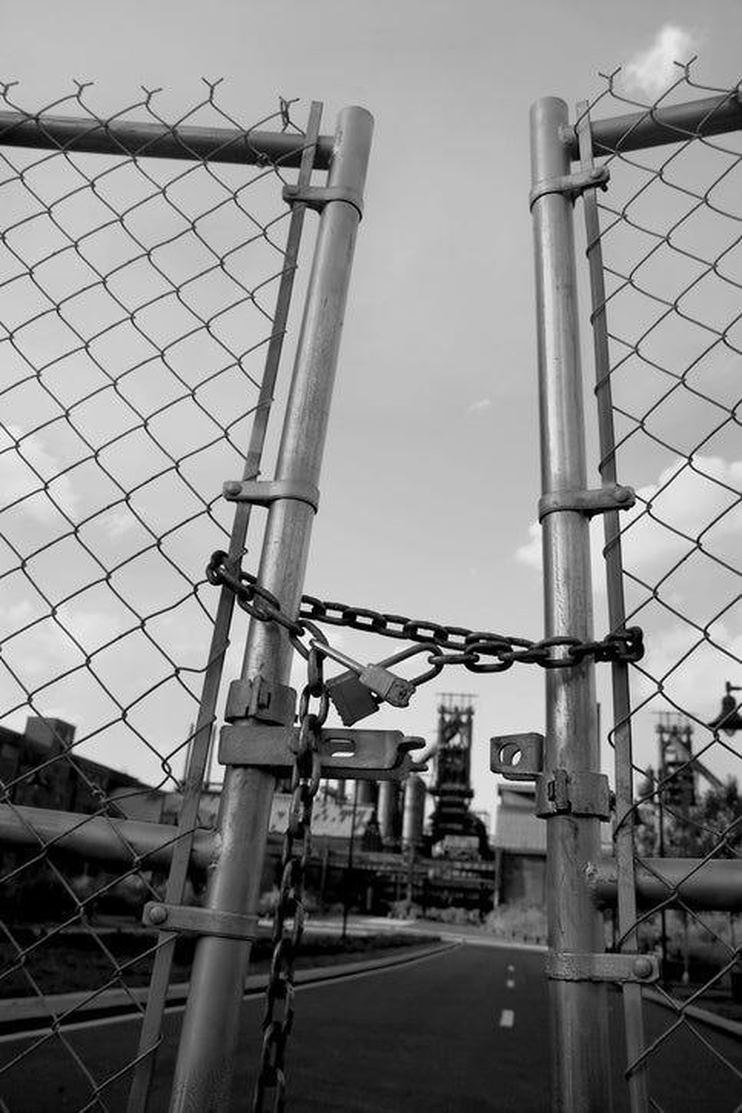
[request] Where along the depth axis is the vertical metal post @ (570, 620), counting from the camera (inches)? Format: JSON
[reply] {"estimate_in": 41.5}
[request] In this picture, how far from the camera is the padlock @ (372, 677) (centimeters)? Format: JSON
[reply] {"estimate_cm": 96.2}
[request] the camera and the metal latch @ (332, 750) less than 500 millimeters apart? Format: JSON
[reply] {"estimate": false}
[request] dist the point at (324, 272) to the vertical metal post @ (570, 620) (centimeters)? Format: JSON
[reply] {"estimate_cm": 45.8}
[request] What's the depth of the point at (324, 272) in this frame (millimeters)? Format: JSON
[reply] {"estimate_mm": 1212}
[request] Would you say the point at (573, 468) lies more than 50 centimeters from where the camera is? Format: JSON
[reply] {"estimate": true}
